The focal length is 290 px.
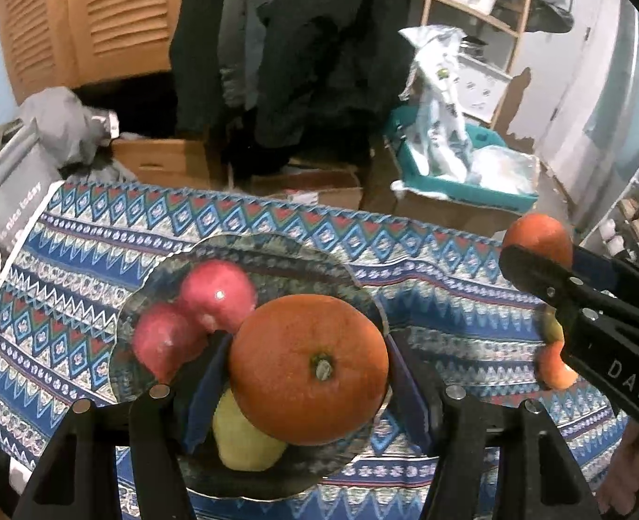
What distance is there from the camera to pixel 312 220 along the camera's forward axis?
0.343m

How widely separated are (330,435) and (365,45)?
23.63 inches

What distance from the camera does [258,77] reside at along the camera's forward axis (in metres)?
0.428

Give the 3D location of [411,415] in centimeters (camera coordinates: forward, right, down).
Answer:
(7.6, 2.9, 4.8)

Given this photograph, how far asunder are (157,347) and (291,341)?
157mm

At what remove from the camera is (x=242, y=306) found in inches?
9.17

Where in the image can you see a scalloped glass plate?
(355, 286)

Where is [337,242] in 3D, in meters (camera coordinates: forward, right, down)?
(0.334, 0.020, -0.020)

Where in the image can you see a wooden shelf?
(473, 11)

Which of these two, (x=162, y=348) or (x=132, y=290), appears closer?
(x=162, y=348)

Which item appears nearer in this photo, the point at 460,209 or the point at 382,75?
the point at 382,75

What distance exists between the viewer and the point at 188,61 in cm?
41.4

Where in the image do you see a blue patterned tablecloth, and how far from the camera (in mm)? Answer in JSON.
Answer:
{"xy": [74, 272], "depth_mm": 264}

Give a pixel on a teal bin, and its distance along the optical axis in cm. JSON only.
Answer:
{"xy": [462, 189], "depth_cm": 49.3}

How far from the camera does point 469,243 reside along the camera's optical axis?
352 mm

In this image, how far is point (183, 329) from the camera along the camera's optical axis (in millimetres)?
204

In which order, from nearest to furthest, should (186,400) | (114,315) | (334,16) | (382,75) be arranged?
(186,400) < (114,315) < (334,16) < (382,75)

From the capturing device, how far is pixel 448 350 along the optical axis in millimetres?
264

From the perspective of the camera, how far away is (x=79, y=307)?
247mm

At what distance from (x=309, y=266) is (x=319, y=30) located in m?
0.381

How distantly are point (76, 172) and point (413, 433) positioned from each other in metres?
0.842

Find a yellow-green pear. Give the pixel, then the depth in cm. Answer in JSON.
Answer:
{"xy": [243, 440], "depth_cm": 16.5}
